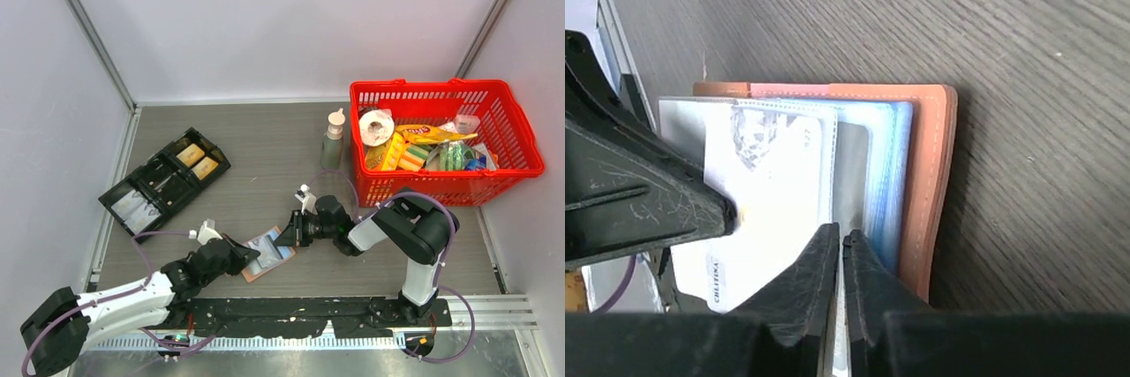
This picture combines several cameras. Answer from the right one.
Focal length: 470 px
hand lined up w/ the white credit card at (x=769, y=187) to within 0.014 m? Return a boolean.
false
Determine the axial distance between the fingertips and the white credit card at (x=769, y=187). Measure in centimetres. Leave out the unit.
2.4
